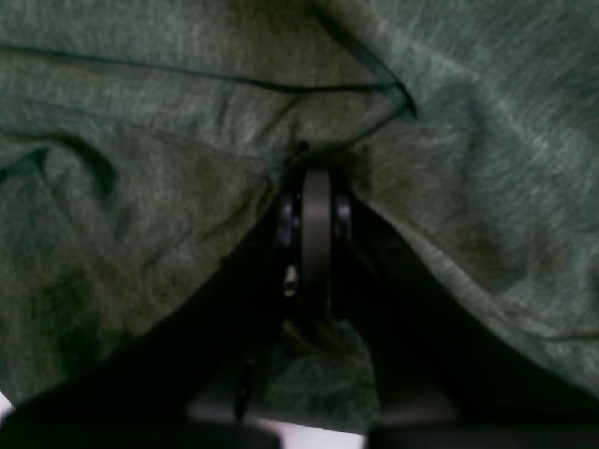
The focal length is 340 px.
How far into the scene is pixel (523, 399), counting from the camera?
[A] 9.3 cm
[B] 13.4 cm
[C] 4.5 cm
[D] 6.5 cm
C
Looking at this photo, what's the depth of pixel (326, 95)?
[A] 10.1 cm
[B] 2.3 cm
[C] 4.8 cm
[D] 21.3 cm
A
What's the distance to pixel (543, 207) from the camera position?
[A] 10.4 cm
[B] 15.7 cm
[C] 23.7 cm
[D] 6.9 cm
A
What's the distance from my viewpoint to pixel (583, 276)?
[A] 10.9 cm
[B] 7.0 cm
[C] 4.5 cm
A
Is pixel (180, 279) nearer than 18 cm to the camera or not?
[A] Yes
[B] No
A
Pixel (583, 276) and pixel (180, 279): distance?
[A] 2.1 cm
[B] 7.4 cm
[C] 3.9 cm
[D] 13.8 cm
D
